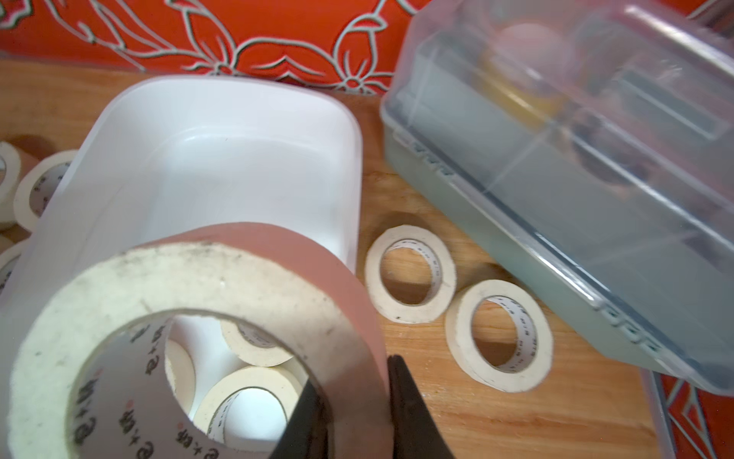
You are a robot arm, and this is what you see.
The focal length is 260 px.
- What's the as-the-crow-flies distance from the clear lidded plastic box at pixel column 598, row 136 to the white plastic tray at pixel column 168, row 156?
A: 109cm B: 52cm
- B: 52cm
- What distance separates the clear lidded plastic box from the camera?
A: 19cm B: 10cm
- A: 19cm
